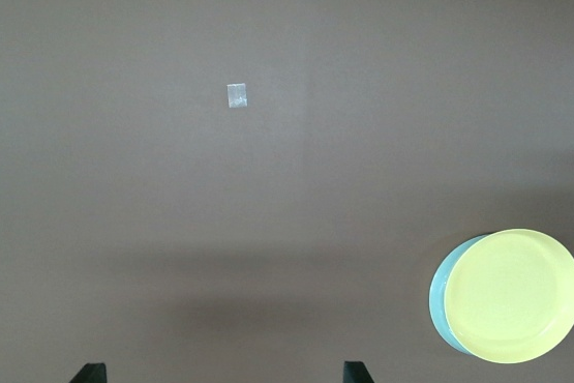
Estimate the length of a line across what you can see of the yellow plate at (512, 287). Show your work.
True span ≈ 18.4 cm
Opposite edges: (511, 230), (511, 362)
Span in the image = 362 - 230 = 132 px
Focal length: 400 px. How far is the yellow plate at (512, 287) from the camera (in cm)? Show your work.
Depth = focal length · true span / span in the image = 400 · 18.4 / 132 = 55.8 cm
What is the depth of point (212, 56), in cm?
51.7
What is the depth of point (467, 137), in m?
0.532
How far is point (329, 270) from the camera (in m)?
0.555
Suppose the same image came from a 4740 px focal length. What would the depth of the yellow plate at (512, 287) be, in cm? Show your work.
Depth = focal length · true span / span in the image = 4740 · 18.4 / 132 = 660.7 cm
